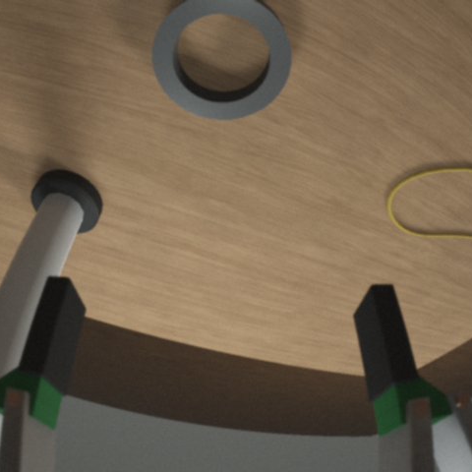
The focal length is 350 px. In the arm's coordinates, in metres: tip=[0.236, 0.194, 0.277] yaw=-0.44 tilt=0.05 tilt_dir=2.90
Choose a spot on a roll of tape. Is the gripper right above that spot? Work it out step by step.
Roll of tape: pixel (218, 99)
Where the gripper would land: (238, 58)
Gap right in the image ≈ -0.015 m
Gap up in the image ≈ -0.031 m
Image right, in the arm's axes = (cos(yaw), sin(yaw)) = (cos(-0.44), sin(-0.44)) = (0.905, -0.426)
Image up, in the arm's axes = (-sin(yaw), cos(yaw)) = (0.426, 0.905)
Move = gap right · image right + gap up · image up = -0.015 · (0.905, -0.426) + (-0.031) · (0.426, 0.905) = (-0.027, -0.022) m
Target = tip + move = (0.236, 0.194) + (-0.027, -0.022) = (0.209, 0.172) m
Distance to move = √((-0.027)² + (-0.022)²) = 0.035 m
Lined up (within 0.02 m)? 0.035 ≥ 0.02, so no
